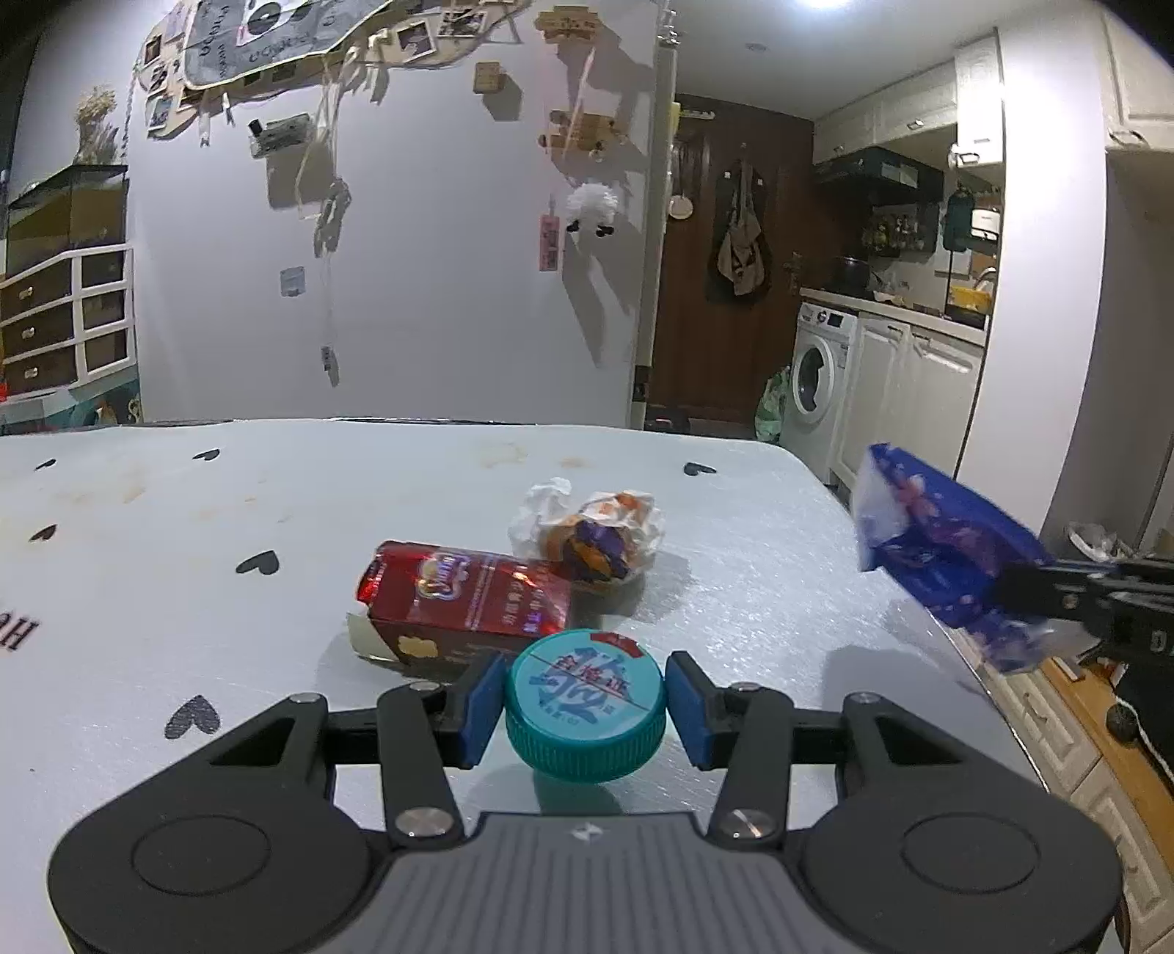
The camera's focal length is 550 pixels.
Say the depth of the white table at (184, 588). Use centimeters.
It's about 23.7cm away.

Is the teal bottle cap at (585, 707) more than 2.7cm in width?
Yep.

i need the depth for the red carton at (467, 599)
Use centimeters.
21.0cm from the camera.

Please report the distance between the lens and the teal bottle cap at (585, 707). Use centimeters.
About 12.6cm.

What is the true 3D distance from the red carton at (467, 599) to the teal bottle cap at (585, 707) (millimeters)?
About 97mm.

